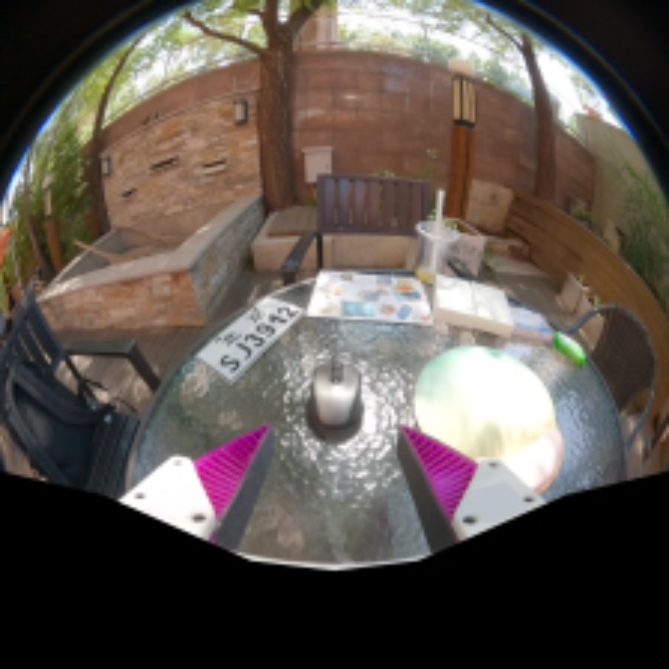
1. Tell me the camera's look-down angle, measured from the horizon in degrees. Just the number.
41
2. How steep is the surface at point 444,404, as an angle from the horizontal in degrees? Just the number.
1
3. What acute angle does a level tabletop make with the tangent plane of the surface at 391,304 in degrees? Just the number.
2
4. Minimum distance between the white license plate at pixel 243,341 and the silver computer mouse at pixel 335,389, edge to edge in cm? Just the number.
10
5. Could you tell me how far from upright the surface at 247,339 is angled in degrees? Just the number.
89
